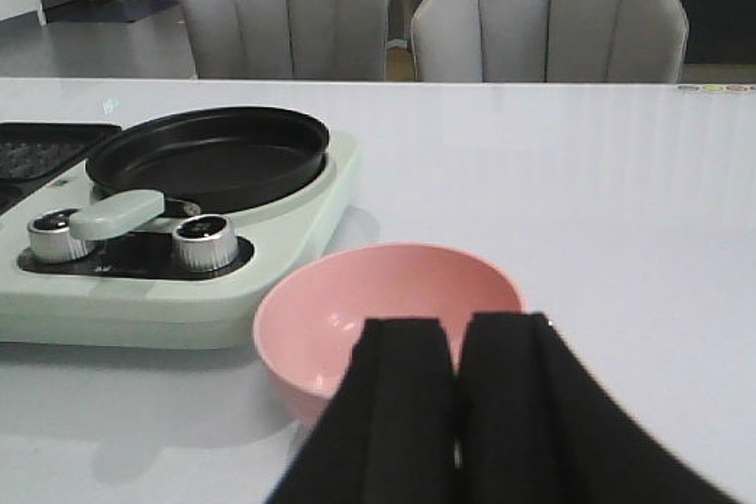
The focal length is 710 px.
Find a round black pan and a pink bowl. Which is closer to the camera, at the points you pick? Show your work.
Round black pan: at (232, 158), depth ≈ 54.7 cm
Pink bowl: at (309, 320), depth ≈ 37.7 cm
Compare the depths: 37.7 < 54.7
Closer to the camera: pink bowl
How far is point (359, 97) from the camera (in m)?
0.862
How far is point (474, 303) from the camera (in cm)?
38.8
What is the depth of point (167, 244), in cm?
41.3
